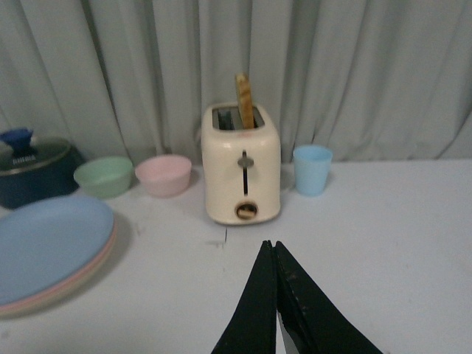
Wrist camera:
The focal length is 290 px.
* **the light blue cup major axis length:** 108 millimetres
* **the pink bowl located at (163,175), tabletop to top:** 43 millimetres
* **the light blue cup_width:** 66 millimetres
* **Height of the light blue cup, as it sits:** 81 millimetres
